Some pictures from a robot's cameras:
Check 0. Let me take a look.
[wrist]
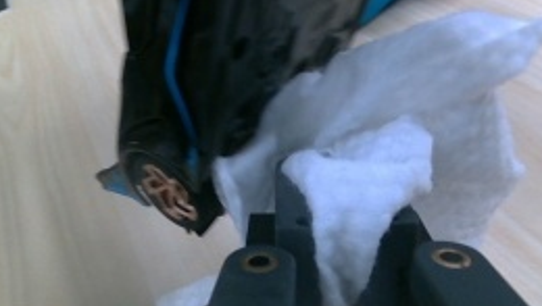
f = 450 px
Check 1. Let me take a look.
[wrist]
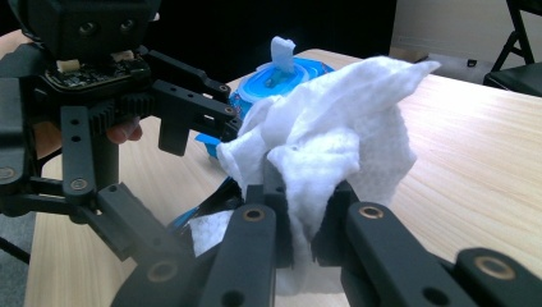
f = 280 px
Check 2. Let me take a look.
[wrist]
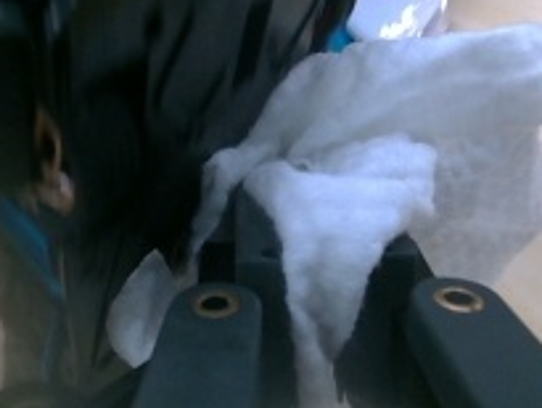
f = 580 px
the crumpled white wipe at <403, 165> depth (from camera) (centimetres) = 9.2
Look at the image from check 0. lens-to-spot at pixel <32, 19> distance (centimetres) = 39.6
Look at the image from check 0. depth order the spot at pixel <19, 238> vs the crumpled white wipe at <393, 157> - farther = spot at pixel <19, 238>
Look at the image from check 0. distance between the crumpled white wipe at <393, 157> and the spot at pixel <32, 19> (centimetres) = 40.0
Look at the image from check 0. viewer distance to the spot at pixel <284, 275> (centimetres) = 6.6
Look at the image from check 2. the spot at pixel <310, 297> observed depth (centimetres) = 7.8
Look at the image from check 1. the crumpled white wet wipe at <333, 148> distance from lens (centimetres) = 8.1
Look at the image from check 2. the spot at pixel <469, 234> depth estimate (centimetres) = 9.8
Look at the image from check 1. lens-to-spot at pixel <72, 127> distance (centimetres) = 11.6
